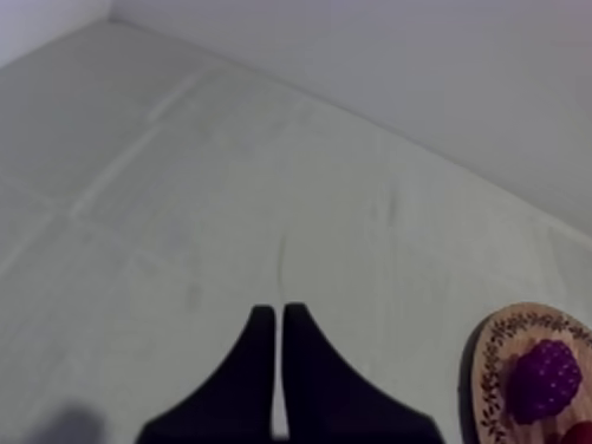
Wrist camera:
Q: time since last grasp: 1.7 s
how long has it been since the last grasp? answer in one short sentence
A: it's been 1.7 s since the last grasp.
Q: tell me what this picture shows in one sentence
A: a mostly bare pale surface with a dark gripper at the bottom and, at the lower right, part of a round patterned plate holding a bumpy purple item and something red.
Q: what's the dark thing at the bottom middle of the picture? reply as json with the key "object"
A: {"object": "gripper fingers"}
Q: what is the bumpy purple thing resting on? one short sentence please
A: it's resting on a round plate with a patterned rim.
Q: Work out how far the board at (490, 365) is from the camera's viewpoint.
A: 363 mm.
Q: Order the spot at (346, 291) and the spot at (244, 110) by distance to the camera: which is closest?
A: The spot at (346, 291).
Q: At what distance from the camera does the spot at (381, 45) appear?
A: 614 mm.
